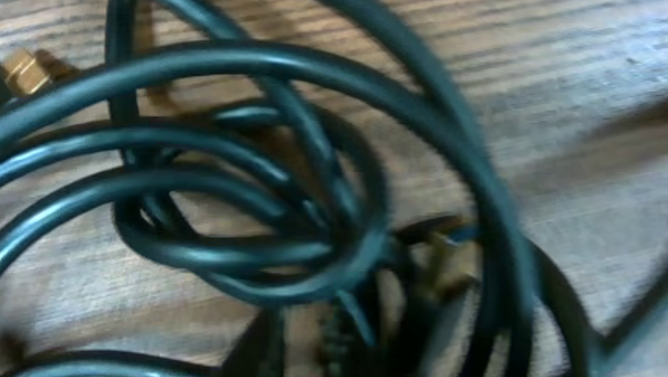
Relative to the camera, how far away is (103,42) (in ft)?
0.330

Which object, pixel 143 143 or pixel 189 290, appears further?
pixel 189 290

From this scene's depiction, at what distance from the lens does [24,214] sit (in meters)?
0.093

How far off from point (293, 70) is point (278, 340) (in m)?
0.046

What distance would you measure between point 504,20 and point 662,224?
6.7cm

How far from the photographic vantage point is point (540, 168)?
12.3cm

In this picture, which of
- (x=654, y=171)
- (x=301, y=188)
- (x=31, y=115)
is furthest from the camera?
(x=654, y=171)

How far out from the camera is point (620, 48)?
11.9 centimetres

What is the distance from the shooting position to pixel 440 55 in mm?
112

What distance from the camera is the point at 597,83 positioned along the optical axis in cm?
12.0

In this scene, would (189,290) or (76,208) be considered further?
(189,290)

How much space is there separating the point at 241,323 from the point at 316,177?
4.2 centimetres

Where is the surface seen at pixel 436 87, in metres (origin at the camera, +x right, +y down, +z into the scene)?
(0.019, -0.018, 0.092)

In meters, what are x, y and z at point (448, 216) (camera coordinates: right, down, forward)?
(0.027, 0.006, 0.120)

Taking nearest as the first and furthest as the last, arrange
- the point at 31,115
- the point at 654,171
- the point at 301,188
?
the point at 31,115 → the point at 301,188 → the point at 654,171

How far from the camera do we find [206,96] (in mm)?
106

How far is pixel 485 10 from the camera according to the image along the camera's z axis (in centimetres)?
11.2

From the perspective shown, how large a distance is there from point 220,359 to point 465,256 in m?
0.061

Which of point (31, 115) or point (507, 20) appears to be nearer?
point (31, 115)

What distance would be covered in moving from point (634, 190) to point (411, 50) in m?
0.076

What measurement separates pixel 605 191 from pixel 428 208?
0.045 m

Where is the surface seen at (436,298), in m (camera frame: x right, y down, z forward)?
(0.022, 0.024, 0.113)

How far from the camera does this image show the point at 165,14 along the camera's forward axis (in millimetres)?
100
